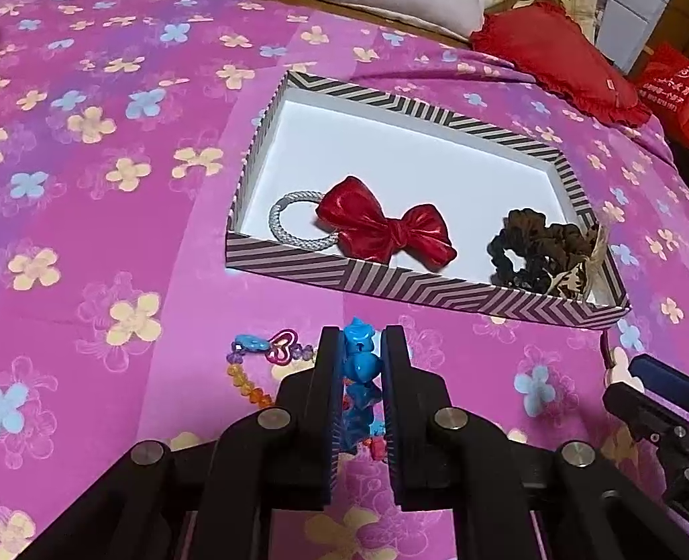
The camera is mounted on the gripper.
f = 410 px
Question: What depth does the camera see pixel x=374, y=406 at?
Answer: ~12 centimeters

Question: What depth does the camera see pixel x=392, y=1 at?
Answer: ~74 centimeters

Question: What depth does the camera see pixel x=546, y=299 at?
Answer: ~28 centimeters

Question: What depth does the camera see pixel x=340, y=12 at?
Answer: ~73 centimeters

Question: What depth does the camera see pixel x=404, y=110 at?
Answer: ~40 centimeters

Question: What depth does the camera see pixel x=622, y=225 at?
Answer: ~44 centimeters

